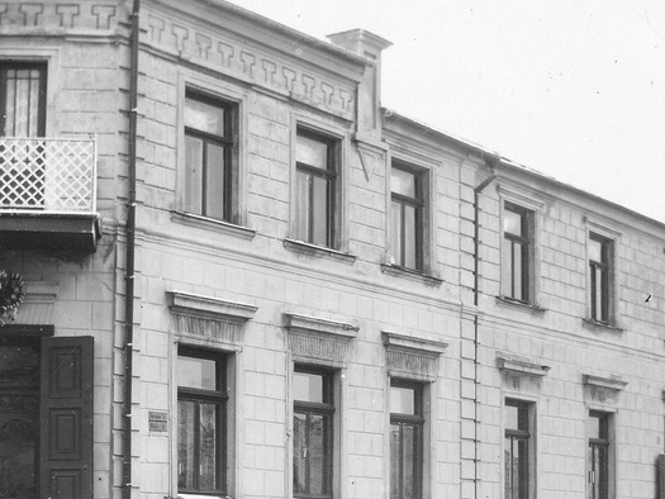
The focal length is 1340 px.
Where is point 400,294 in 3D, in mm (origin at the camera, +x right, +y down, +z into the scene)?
(1048, 688, 20442)

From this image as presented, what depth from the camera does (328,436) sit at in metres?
19.0

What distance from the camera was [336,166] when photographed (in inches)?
772

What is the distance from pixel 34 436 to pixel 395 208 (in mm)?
7278

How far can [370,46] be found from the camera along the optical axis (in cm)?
1994

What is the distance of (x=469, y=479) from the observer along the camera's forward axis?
21.2 metres

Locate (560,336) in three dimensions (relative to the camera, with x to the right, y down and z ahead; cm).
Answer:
(408, 155, 2376)

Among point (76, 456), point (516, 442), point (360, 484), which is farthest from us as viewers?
point (516, 442)

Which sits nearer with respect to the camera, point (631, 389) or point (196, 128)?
point (196, 128)

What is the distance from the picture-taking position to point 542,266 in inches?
930

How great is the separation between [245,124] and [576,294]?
29.1 feet

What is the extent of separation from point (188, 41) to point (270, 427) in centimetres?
517

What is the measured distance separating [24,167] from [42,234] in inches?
31.4

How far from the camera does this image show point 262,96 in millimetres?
18304

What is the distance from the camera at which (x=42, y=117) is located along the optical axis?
52.9ft

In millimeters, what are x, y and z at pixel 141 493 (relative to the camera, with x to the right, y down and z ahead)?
(-2311, 2944, 16084)

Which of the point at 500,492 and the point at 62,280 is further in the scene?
the point at 500,492

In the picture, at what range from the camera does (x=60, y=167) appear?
15537 mm

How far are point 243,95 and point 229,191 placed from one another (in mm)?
1297

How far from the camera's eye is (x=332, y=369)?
62.8 ft

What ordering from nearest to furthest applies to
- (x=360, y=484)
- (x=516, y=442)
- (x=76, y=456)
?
1. (x=76, y=456)
2. (x=360, y=484)
3. (x=516, y=442)

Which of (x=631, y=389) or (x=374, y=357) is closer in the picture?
(x=374, y=357)

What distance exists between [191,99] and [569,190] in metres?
9.03
